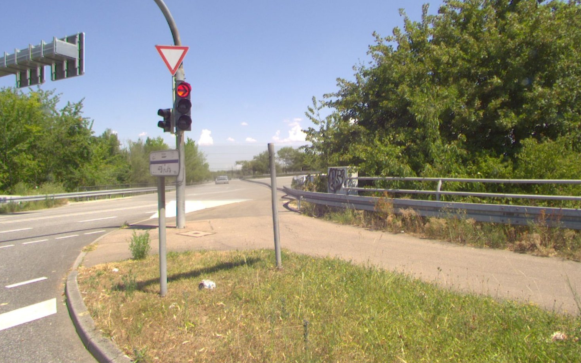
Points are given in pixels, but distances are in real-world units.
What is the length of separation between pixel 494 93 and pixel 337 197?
456 centimetres

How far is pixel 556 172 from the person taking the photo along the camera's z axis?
7968 millimetres

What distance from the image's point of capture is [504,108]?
9528mm

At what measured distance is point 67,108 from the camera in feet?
105

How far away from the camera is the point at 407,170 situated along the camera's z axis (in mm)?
8212

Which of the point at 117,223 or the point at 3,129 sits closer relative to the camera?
the point at 117,223

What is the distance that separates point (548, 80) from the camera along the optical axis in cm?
931

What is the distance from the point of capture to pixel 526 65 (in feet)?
28.9

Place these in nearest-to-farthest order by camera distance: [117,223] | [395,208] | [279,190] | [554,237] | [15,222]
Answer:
[279,190] < [554,237] < [395,208] < [117,223] < [15,222]

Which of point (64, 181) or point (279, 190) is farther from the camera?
point (64, 181)

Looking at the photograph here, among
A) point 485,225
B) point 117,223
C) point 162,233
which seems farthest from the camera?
point 117,223

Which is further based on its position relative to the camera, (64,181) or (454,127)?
(64,181)

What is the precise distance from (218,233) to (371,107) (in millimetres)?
6094

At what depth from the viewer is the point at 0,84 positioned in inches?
1337

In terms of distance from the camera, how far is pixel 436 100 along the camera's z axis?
8.93m

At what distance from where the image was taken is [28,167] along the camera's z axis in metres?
30.0

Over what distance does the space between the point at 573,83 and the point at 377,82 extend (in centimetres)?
515

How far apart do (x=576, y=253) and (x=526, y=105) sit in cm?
418

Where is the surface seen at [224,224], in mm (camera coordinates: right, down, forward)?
(-1680, 1055, 9956)

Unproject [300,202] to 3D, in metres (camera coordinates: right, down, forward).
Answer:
(0.34, 0.69, 13.46)

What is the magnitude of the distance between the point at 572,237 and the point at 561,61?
4.82 meters

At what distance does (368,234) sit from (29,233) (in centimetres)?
875

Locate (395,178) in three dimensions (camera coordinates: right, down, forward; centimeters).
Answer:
(270, -8, 999)
